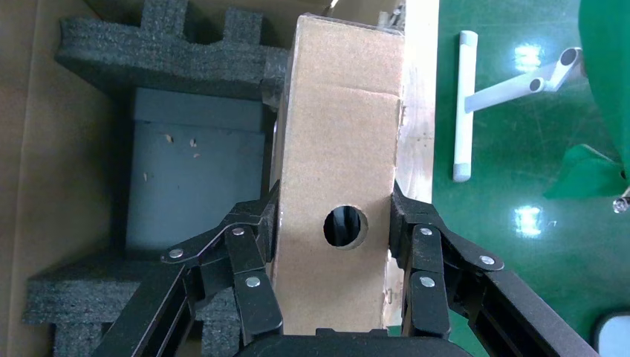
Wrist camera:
Estimate how far the cardboard box @ column 341, row 111 lies from the foam @ column 171, row 52 in the physical scene. Use centimetres.
23.7
Is the cardboard box @ column 341, row 111 farther from the camera than the white pipe @ column 462, row 105, or is it the other way around?
white pipe
From where this photo was taken, how far away is the surface at column 488, row 76 in centimetres?
124.3
The foam @ column 171, row 52 and the surface at column 307, row 35: which one is nearer to the camera?
surface at column 307, row 35
